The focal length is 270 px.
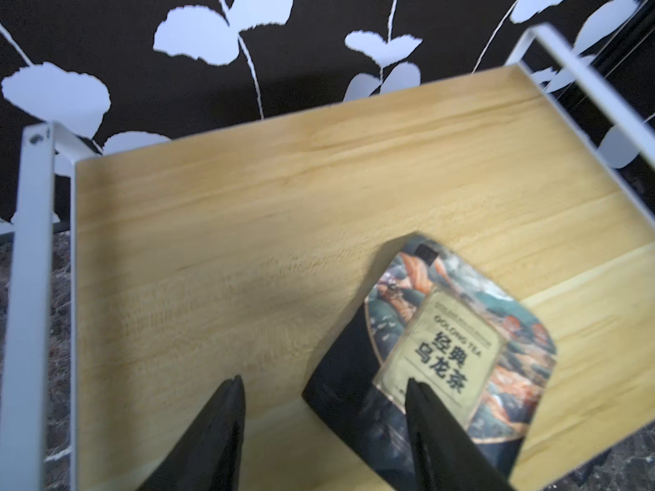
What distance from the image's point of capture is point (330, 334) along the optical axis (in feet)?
0.397

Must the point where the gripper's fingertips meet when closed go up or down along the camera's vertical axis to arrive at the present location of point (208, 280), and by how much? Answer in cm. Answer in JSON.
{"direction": "up", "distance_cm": 3.3}

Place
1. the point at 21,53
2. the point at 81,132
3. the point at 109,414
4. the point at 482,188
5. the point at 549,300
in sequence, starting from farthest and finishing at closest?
the point at 81,132 → the point at 21,53 → the point at 482,188 → the point at 549,300 → the point at 109,414

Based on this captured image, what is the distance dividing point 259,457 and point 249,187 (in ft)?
0.365

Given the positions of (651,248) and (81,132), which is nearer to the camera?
(651,248)

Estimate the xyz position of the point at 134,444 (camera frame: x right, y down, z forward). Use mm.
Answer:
(-70, 68, 104)

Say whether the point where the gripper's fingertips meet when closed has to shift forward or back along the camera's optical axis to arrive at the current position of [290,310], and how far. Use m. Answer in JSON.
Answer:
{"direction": "forward", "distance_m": 0.028}

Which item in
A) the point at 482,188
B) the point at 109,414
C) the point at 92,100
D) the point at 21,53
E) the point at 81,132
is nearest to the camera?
the point at 109,414

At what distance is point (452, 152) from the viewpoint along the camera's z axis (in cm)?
16.0

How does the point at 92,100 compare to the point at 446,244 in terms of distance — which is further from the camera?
the point at 92,100

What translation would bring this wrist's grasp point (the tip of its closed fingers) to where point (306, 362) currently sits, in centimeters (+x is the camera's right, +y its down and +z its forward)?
(-1.1, -0.2, 2.0)

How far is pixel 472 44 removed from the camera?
42.6 centimetres

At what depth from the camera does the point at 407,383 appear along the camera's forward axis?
0.337ft

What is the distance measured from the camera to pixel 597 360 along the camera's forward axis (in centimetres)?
12.1

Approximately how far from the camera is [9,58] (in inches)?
11.26

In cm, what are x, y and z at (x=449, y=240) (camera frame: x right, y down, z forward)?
(6.2, -0.2, 13.9)

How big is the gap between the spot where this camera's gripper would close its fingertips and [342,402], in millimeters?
13

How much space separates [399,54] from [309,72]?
142 mm

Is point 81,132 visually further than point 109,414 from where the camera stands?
Yes

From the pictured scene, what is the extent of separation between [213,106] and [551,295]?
1.429 ft

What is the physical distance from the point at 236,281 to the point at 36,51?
0.366m

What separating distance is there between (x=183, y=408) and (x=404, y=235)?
0.385ft

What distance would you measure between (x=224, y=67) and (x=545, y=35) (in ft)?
1.122

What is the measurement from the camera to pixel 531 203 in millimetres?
149

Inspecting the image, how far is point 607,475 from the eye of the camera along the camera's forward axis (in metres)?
0.389

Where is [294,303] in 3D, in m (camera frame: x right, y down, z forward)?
(-0.015, 0.024, 0.125)

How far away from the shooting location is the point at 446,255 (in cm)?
13.0
